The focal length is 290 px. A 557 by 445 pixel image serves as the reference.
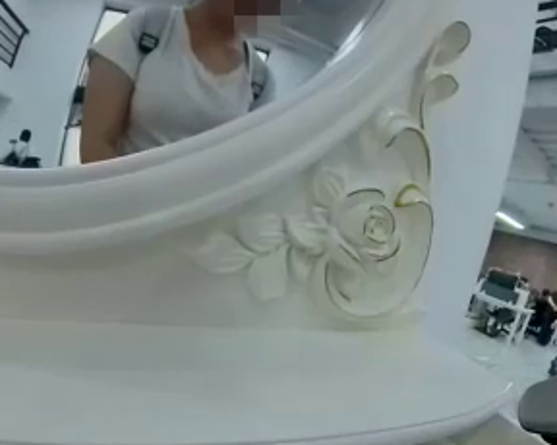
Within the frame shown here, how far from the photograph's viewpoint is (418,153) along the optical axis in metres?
0.249

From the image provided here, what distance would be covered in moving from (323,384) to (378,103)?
0.210 metres

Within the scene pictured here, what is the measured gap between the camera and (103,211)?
0.173 meters

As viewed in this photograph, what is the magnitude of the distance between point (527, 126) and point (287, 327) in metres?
3.228

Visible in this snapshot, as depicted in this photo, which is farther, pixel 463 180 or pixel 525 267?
pixel 525 267

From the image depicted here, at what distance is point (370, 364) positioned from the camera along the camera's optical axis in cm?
19.0

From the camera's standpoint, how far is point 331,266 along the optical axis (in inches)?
9.14

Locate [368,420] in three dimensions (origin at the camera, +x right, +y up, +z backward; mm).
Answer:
(42, -100, -120)

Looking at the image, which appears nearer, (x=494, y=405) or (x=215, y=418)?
(x=215, y=418)

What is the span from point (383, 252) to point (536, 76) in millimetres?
2775

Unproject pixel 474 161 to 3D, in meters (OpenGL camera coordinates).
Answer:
(0.244, 0.093, -0.332)

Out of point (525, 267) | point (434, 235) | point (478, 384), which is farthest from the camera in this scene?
point (525, 267)

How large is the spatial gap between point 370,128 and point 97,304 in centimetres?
23.1

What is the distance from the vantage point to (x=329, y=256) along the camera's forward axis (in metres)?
0.232

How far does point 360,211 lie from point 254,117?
0.102m

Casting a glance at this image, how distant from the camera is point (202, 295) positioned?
0.684 ft

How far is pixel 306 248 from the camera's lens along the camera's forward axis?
22.8 cm

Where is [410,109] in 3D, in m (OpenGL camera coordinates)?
(0.109, 0.105, -0.243)

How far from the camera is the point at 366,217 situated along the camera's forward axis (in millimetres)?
224

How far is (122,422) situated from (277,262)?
5.81 inches

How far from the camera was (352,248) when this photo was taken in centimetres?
22.4

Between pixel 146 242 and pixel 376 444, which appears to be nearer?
pixel 376 444

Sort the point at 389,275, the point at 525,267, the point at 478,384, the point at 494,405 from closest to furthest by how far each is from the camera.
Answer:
the point at 494,405, the point at 478,384, the point at 389,275, the point at 525,267
